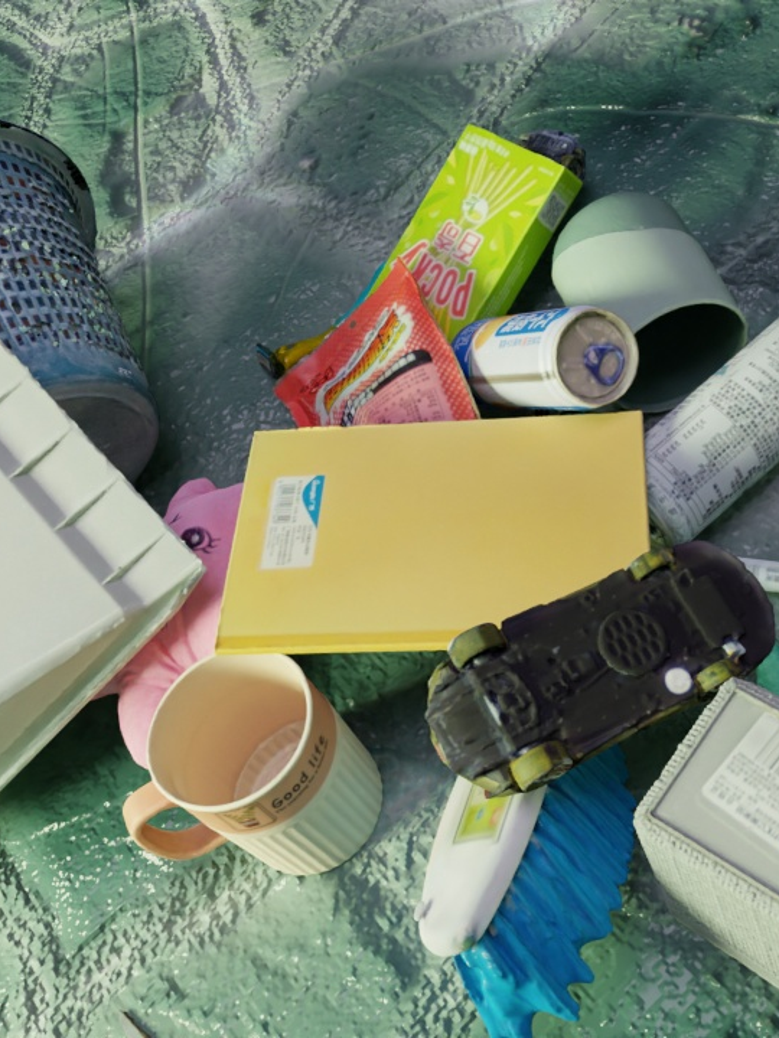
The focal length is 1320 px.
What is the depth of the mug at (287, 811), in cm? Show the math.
Endpoints: (123, 804), (381, 804)
True size ~ 12.7 cm
Apparent size = 381 - 123 = 258 px
Depth = focal length * true size / apparent size = 1320 * 12.7 / 258 = 65.0 cm
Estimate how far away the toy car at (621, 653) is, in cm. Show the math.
Endpoints: (432, 743), (758, 580)
True size ~ 15.6 cm
Apparent size = sqrt((758 - 432)**2 + (743 - 580)**2) = 364 px
Depth = focal length * true size / apparent size = 1320 * 15.6 / 364 = 56.6 cm
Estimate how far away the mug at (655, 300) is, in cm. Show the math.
Endpoints: (591, 202), (696, 388)
True size ~ 12.2 cm
Apparent size = sqrt((696 - 591)**2 + (388 - 202)**2) = 214 px
Depth = focal length * true size / apparent size = 1320 * 12.2 / 214 = 75.3 cm
